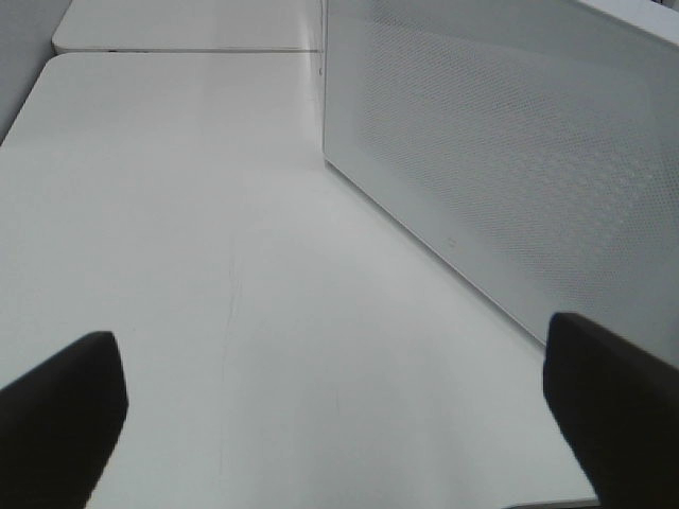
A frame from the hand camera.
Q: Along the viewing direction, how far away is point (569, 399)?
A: around 0.112 m
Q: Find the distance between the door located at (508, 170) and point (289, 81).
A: around 0.391 m
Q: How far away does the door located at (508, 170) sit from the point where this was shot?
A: around 0.358 m
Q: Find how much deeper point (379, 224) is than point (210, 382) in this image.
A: around 0.113 m
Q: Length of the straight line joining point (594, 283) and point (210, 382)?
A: around 0.277 m
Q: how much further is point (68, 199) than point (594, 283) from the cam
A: around 0.175 m
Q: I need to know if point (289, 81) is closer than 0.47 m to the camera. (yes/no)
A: no
